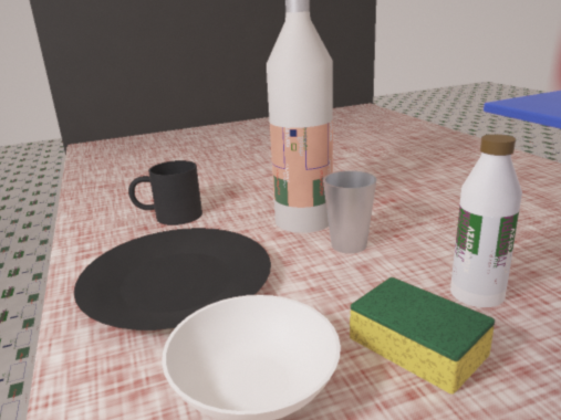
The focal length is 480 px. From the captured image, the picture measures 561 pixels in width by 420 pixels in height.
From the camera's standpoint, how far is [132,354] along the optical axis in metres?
0.466

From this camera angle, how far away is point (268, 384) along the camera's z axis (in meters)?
0.418

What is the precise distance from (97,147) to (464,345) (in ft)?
3.391

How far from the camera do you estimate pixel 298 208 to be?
2.234ft

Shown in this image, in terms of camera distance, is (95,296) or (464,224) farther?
(95,296)

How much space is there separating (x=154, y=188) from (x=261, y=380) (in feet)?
1.300

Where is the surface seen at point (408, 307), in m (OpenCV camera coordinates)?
(0.119, 0.091, 0.451)

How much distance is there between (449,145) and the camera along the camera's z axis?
3.459 ft

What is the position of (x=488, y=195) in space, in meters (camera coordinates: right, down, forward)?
(0.199, -0.014, 0.469)

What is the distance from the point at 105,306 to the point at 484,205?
0.409 metres

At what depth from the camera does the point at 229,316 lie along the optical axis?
0.467m

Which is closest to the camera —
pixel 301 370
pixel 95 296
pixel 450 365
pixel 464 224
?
pixel 450 365

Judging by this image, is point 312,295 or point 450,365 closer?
point 450,365

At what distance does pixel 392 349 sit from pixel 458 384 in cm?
6.0

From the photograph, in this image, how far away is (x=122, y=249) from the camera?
0.638m

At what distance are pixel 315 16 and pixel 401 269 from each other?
972mm

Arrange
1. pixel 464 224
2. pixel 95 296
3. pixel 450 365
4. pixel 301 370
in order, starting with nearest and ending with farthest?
pixel 450 365 → pixel 301 370 → pixel 464 224 → pixel 95 296

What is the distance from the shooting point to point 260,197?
83.0 cm

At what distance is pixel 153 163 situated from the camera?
1.045 metres

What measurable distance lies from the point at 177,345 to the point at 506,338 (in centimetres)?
31.0

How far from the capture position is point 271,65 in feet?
2.039

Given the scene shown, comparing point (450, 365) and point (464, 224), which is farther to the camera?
point (464, 224)

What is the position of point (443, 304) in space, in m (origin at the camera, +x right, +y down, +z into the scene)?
(0.151, 0.088, 0.453)
